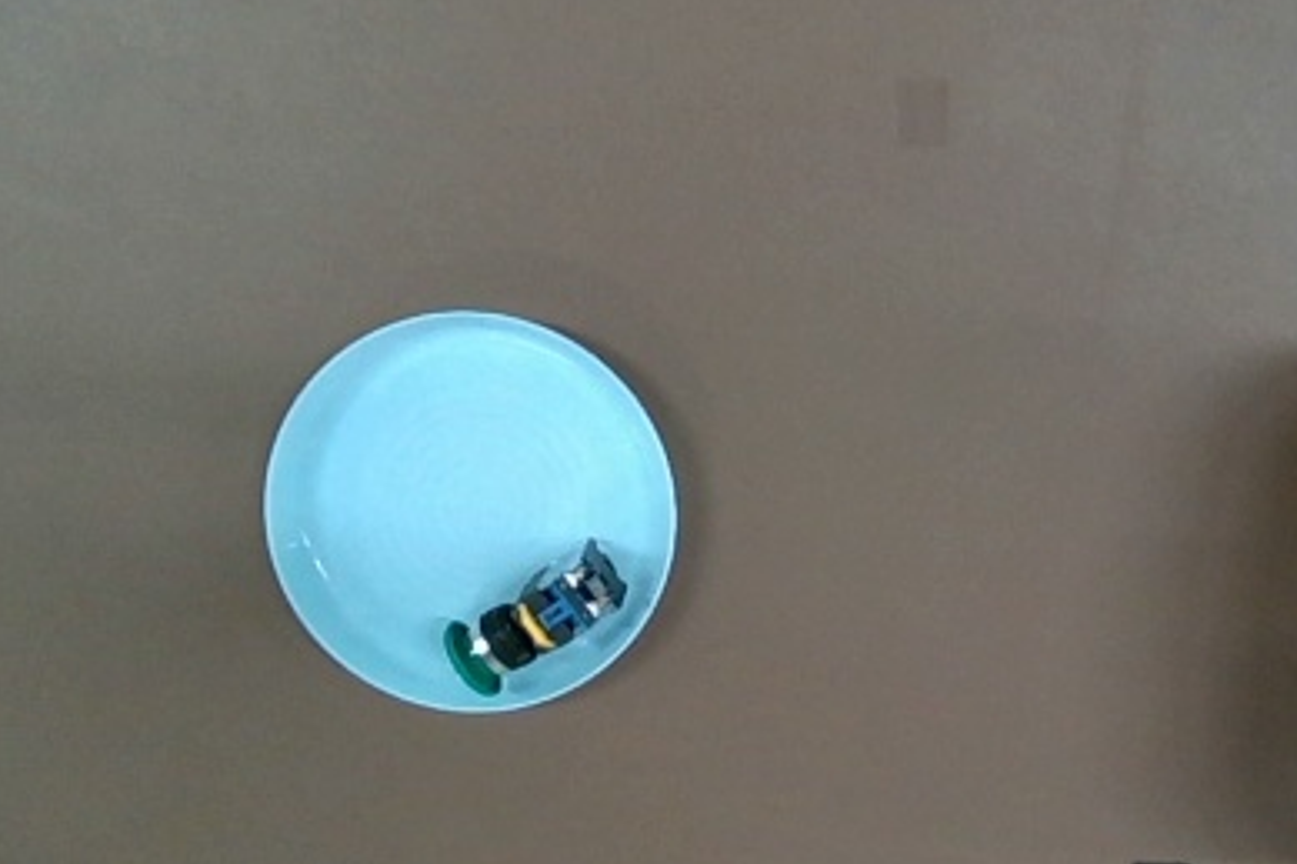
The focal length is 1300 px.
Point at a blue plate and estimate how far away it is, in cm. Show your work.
Position in the image: (395, 495)
Opposite edges: (265, 512), (678, 512)
Span in pixels = 678 - 265 = 413 px
Real span ≈ 18.7 cm
Distance = focal length × real span / span in pixels = 1300 × 18.7 / 413 = 58.9 cm
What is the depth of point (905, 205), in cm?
58.4
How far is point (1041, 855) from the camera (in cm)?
62.7
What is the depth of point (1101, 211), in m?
0.586
